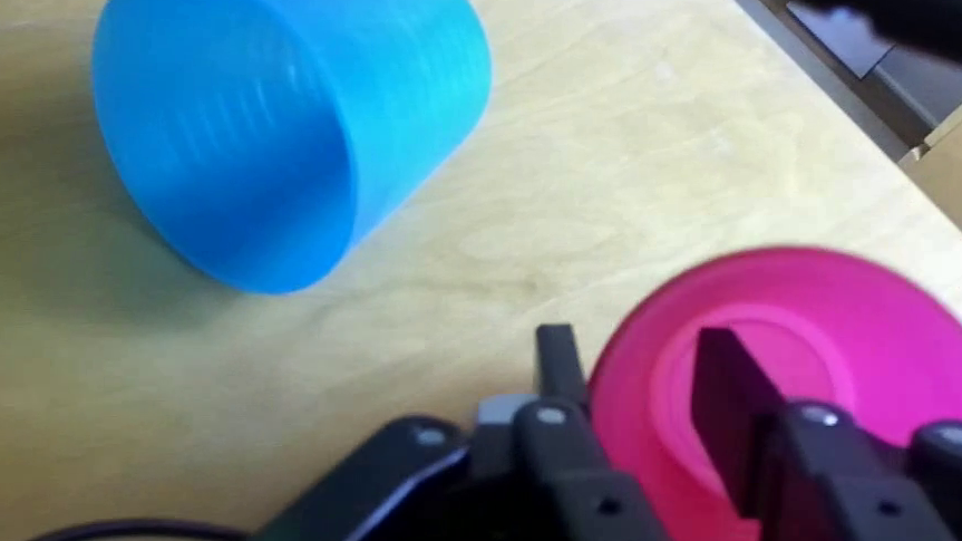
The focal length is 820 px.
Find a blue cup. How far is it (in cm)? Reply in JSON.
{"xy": [337, 46], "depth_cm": 16.5}
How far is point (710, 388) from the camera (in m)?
0.160
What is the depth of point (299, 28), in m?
0.159
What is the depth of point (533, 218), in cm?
26.9
